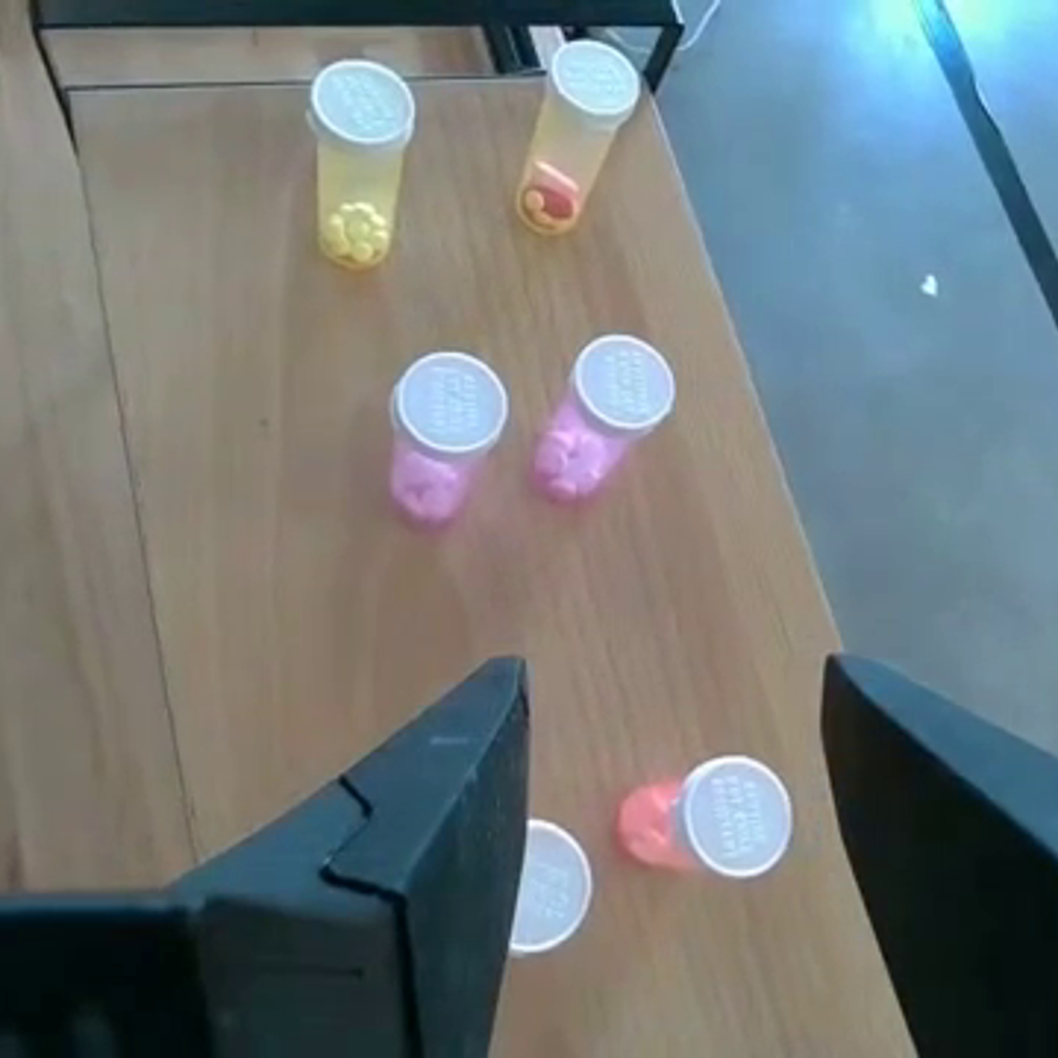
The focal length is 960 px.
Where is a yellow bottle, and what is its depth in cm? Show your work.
Position in the image: (362, 107)
Opposite edges: (318, 164), (401, 164)
Size in pixels = 401 - 318 = 83 px
Real size ≈ 2.2 cm
Distance from the camera = focal length × real size / size in pixels = 960 × 2.2 / 83 = 25.4 cm
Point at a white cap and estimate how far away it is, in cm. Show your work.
Position in the image: (559, 880)
Opposite edges: (545, 949), (564, 833)
Size in pixels = √((564 - 545)² + (949 - 833)²) = 118 px
Real size ≈ 2.3 cm
Distance from the camera = focal length × real size / size in pixels = 960 × 2.3 / 118 = 18.7 cm
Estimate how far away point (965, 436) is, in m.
1.589
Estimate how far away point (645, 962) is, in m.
0.258
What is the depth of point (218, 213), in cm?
29.0
